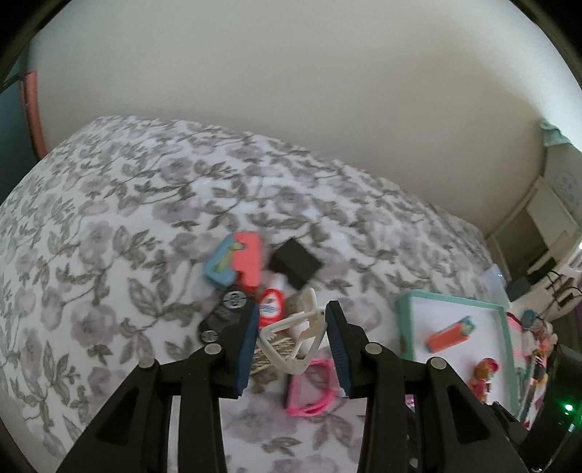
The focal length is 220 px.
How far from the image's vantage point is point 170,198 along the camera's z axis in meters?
0.286

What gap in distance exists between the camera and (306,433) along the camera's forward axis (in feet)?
0.515

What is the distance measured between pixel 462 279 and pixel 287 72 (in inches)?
21.04

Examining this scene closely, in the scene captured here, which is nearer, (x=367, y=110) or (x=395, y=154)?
(x=367, y=110)

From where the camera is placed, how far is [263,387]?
179 millimetres

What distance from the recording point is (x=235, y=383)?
6.4 centimetres

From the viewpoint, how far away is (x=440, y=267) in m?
0.327

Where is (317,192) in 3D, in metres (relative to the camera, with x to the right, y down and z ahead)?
(0.046, -0.096, 0.359)

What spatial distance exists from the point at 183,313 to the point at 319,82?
465mm

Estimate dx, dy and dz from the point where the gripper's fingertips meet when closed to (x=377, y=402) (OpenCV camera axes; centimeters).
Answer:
(2.6, 1.0, -8.0)

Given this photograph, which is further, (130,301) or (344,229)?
(344,229)

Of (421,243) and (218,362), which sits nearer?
(218,362)

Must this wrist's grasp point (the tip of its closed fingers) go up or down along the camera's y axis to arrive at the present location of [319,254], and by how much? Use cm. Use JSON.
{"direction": "up", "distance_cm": 2.9}

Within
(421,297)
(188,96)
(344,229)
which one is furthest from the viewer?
(188,96)

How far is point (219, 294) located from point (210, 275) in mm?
22

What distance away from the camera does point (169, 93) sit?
402 mm

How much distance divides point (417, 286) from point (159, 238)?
36.0 cm

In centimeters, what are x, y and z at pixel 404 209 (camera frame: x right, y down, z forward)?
(22.9, -8.2, 40.1)

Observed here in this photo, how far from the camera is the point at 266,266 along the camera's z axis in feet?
0.841

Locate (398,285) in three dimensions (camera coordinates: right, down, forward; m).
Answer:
(0.153, 0.049, 0.285)

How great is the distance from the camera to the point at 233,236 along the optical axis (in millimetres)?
250

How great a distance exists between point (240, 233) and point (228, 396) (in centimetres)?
20.5

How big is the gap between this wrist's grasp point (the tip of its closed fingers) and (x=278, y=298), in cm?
9.0

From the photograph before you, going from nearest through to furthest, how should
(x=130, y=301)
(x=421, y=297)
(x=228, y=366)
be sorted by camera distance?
(x=228, y=366) → (x=130, y=301) → (x=421, y=297)

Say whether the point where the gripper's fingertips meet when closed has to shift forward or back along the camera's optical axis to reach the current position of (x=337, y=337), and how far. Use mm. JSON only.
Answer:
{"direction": "back", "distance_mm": 40}

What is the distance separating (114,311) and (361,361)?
0.785 ft

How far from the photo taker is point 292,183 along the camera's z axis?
0.357m
